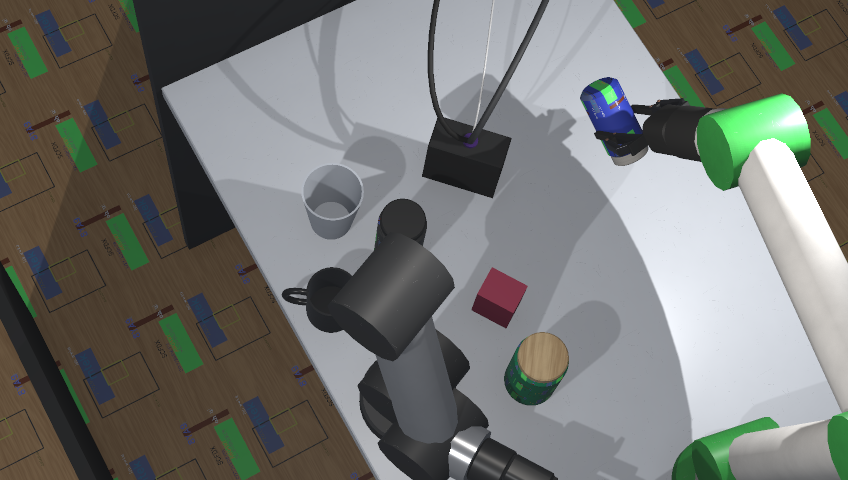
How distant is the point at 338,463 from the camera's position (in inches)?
108.89

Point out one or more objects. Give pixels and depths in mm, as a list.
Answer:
- mug (320, 297): 2121 mm

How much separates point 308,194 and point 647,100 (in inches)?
23.30

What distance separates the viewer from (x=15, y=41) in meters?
3.04

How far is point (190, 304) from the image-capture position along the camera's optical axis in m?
2.86

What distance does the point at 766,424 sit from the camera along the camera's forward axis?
1.92 m

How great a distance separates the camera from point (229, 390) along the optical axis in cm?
280.0

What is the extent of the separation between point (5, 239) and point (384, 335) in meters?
1.46

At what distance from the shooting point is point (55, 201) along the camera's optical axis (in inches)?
114.67

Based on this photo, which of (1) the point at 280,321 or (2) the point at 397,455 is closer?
(2) the point at 397,455

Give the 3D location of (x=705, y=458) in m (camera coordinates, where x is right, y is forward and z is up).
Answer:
(0.385, 1.919, -0.299)

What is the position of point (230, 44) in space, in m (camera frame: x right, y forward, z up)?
(-0.306, 2.221, 0.310)

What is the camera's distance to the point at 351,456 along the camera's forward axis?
2.77 meters

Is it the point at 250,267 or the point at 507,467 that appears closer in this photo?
the point at 507,467

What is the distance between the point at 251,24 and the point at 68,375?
0.95 meters

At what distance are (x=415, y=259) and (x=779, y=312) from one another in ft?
2.44

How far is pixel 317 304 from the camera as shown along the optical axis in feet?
6.95

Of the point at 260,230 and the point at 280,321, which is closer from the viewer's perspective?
the point at 260,230
